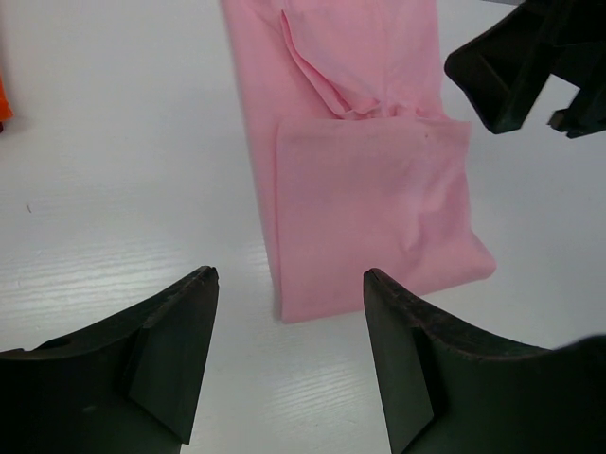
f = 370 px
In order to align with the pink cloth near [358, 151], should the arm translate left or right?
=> Right.
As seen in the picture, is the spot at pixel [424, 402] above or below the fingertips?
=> Below.
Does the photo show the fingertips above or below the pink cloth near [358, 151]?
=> Below.
